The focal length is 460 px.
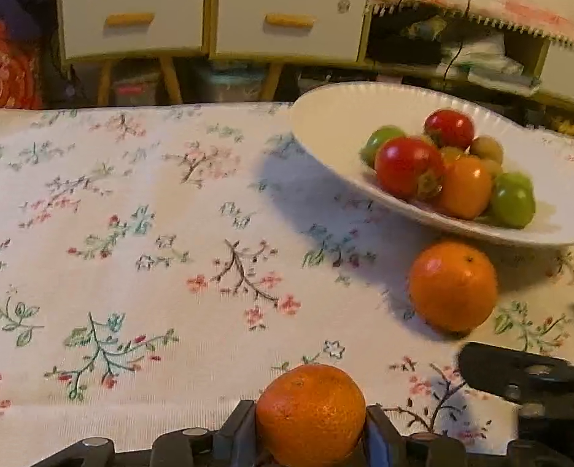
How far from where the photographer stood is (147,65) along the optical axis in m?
1.133

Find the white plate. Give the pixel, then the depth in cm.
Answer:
[557, 221], 24.9 cm

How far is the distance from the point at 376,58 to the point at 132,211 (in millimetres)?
1034

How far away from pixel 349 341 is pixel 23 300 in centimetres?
15.8

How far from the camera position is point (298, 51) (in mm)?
1110

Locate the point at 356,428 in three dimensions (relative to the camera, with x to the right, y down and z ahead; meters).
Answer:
(0.021, 0.058, 0.127)

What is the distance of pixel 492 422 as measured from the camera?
163 millimetres

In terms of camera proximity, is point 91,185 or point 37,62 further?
point 37,62

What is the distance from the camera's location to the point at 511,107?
4.091 feet

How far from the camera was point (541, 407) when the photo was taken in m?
0.104

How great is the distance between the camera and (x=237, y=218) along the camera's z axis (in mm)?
259

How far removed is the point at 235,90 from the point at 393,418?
1.136 m

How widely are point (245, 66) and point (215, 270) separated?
105.3 cm

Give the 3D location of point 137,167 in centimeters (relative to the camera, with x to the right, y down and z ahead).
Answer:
(-10.1, -4.7, 30.0)

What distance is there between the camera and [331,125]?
305 millimetres

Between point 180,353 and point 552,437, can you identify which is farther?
point 180,353

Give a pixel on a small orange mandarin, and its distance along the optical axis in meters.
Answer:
(311,418), 0.125 meters

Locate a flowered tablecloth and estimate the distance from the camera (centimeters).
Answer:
(78, 270), 21.7 centimeters

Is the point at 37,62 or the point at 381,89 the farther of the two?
the point at 37,62

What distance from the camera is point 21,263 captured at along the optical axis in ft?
0.712

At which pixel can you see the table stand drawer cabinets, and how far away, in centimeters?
(213, 18), 103.8 centimeters
